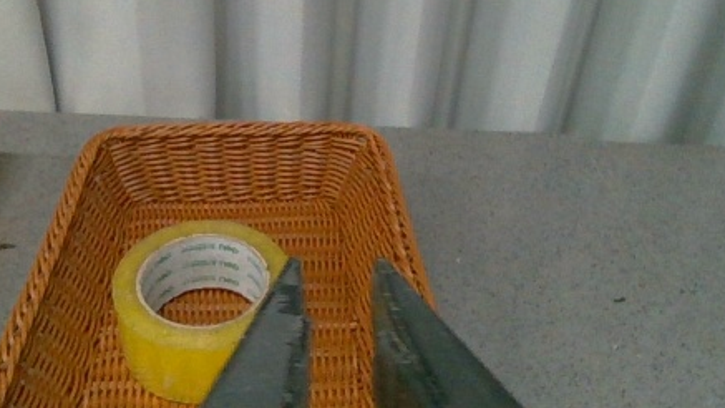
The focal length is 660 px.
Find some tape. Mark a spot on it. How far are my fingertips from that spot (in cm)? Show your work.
Where the fingertips would meet: at (318, 274), depth: about 10.0 cm
Tape: at (175, 359), depth: about 35.8 cm
Ahead = object depth - fingertip depth = 35.8 - 10.0 = 25.8 cm
Right of the fingertips: about -5.7 cm
Down from the fingertips: about 10.4 cm
Total distance = sqrt(ahead^2 + right^2 + down^2) = sqrt(25.8^2 + (-5.7)^2 + 10.4^2) = 28.4 cm
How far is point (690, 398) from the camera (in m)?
0.41
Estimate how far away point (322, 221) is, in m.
0.53
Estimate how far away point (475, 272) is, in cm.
50.1
